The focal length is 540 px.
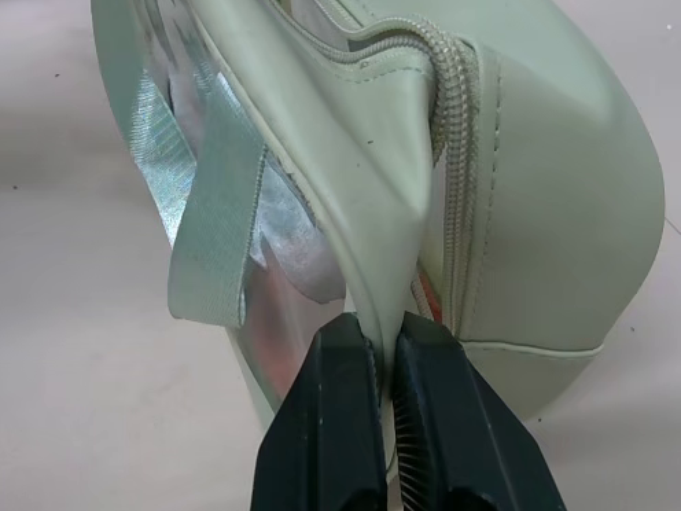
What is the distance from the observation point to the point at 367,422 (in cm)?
6.6

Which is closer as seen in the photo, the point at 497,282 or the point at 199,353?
the point at 497,282

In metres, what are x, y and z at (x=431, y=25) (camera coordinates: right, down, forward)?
(0.015, -0.038, 0.090)

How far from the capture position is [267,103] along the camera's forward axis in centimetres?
9.2

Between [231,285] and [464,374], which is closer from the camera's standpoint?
[464,374]

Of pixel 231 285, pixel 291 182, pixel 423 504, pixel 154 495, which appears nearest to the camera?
pixel 423 504

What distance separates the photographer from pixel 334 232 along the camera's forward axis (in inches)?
3.33

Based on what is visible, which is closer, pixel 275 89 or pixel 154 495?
pixel 275 89

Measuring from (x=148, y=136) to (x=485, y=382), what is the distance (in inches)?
6.22

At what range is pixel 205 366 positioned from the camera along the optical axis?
210 millimetres

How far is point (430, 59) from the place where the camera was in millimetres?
90

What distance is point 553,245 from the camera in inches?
4.30

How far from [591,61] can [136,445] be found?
0.607 ft

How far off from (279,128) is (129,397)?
154 mm

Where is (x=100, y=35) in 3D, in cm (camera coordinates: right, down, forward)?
(-9.0, -8.3, 20.1)

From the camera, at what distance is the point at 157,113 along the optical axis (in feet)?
0.610

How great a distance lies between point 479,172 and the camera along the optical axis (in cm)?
9.6

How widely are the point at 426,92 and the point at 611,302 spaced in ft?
0.237

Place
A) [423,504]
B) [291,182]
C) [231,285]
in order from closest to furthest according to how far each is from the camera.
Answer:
[423,504], [291,182], [231,285]

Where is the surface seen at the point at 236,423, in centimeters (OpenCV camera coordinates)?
(-3.8, 6.2, 19.6)

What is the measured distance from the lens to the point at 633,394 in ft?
0.647

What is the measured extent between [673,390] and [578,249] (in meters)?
0.123

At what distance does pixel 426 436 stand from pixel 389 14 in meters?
0.075
